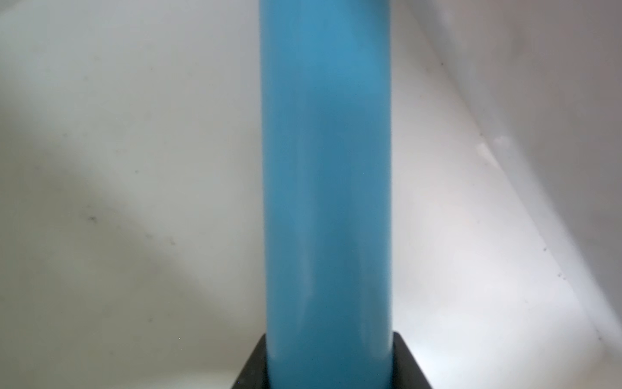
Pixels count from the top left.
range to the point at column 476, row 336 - 5 in
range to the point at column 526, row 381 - 5 in
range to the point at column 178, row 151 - 4 in
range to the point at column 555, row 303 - 5 in
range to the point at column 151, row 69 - 4 in
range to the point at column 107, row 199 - 4 in
